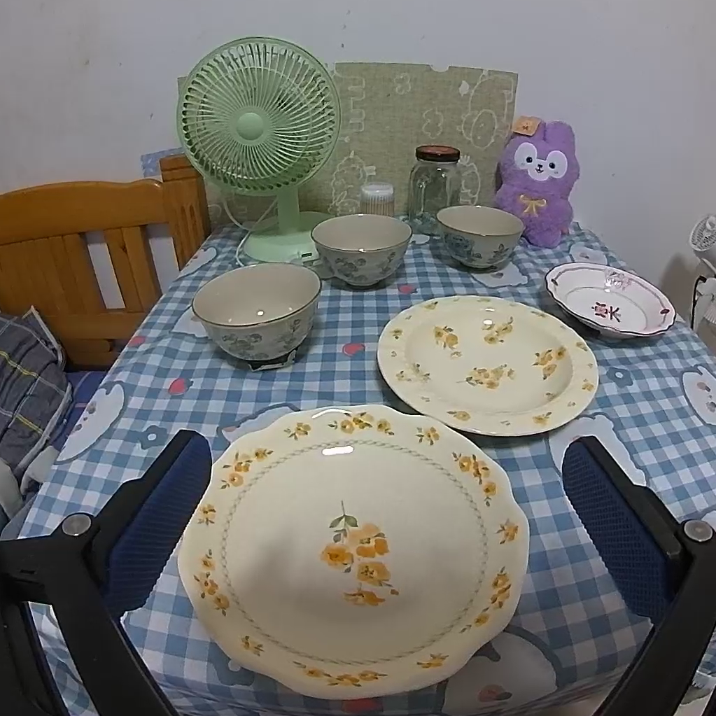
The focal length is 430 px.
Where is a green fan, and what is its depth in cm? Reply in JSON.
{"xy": [257, 104], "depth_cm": 45.6}
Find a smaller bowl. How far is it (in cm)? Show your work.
Position in the image: (366, 256)
Edges: (318, 250), (405, 250)
Span in pixels = 405 - 318 = 87 px
True span ≈ 10.4 cm
Distance = focal length · true span / span in pixels = 430 · 10.4 / 87 = 51.4 cm
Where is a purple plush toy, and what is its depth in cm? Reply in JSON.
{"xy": [541, 164], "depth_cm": 64.8}
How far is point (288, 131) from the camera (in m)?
0.483
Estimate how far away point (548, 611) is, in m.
0.208
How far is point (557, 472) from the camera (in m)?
0.306
